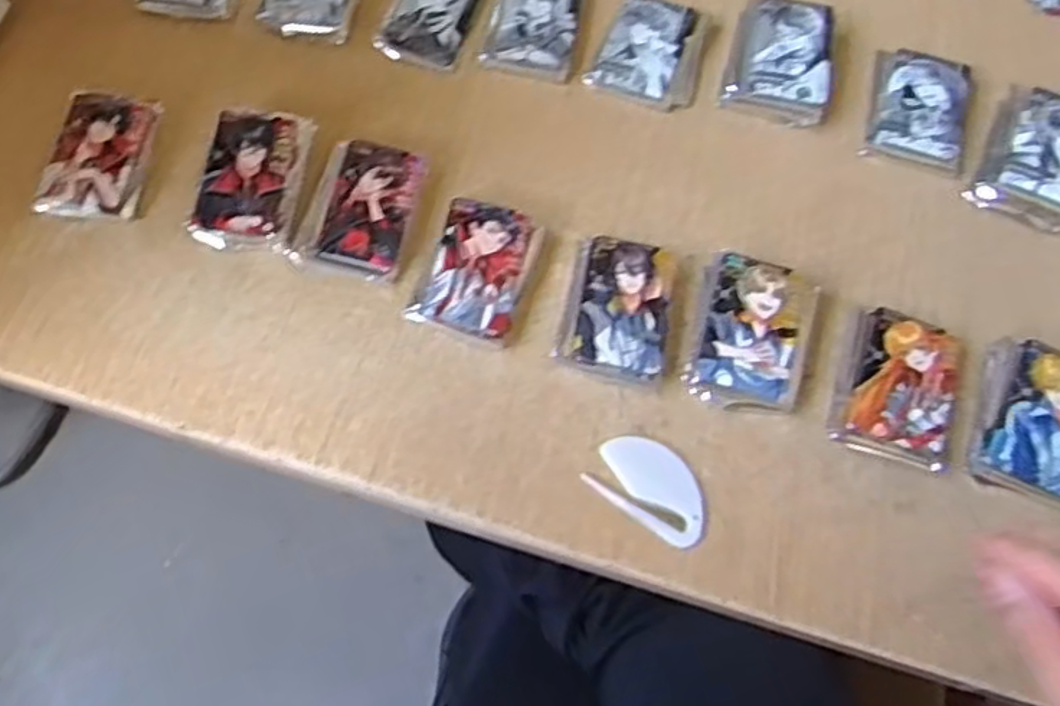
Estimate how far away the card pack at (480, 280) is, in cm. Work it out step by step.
Edges: (502, 206), (460, 334)
Physical size ≈ 8.4 cm
Size in the image = √((502 − 460)² + (334 − 206)²) = 135 px
Focal length ≈ 880 px
Depth = focal length × physical size / size in the image = 880 × 8.4 / 135 = 54.8 cm
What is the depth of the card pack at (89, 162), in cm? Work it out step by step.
Edges: (110, 93), (81, 218)
Physical size ≈ 8.3 cm
Size in the image = √((110 − 81)² + (218 − 93)²) = 128 px
Depth = focal length × physical size / size in the image = 880 × 8.3 / 128 = 57.1 cm
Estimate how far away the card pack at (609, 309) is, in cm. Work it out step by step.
Edges: (637, 242), (607, 377)
Physical size ≈ 8.5 cm
Size in the image = √((637 − 607)² + (377 − 242)²) = 138 px
Depth = focal length × physical size / size in the image = 880 × 8.5 / 138 = 54.2 cm
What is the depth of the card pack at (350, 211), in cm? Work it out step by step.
Edges: (379, 143), (340, 271)
Physical size ≈ 8.5 cm
Size in the image = √((379 − 340)² + (271 − 143)²) = 134 px
Depth = focal length × physical size / size in the image = 880 × 8.5 / 134 = 55.8 cm
